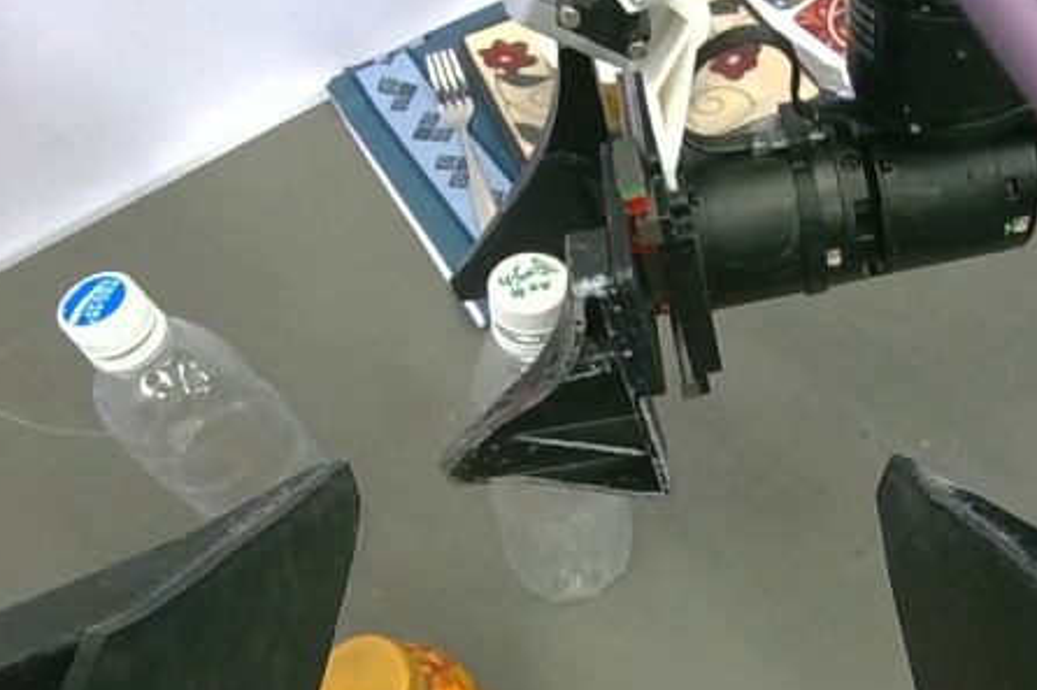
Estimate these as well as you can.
Operator: From this photo, how wide is the white cap at (x=112, y=319) in cm? Answer in a sentence.
Robot: The white cap at (x=112, y=319) has a width of 3.8 centimetres.
Operator: Which object has the greater depth, the fork or the white cap at (x=112, y=319)? Answer in a sentence.
Robot: In terms of distance to the camera, between the fork and the white cap at (x=112, y=319) the larger belongs to the fork.
